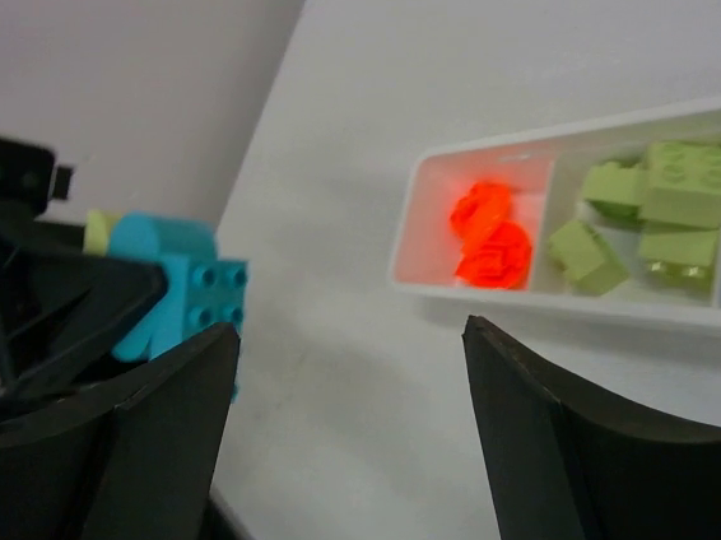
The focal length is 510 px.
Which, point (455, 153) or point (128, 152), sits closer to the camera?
point (455, 153)

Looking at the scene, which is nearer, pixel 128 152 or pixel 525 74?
pixel 525 74

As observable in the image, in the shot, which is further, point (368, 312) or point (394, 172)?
point (394, 172)

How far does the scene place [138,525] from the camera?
0.088m

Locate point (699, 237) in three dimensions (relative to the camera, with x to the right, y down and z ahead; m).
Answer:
(0.150, -0.014, 0.218)

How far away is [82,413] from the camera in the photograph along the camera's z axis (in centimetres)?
8.2

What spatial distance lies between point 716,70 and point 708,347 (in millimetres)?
152

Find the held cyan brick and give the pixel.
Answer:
[181,289]

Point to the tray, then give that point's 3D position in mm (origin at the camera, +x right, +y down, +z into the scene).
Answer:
[570, 306], at (95, 16, 226)

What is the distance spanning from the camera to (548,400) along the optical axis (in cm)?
8.4

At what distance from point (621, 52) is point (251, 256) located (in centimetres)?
42.4

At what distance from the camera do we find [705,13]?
11.09 inches

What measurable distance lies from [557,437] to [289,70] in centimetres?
67.1

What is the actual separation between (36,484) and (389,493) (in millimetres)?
321

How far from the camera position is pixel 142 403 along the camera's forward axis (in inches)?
3.53

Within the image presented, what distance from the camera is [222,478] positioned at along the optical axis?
1.657 feet

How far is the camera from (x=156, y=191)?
69.5 centimetres

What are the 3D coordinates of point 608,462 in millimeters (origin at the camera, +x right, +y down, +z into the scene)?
(31, 24, 62)

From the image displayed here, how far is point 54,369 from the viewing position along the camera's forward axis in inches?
8.33
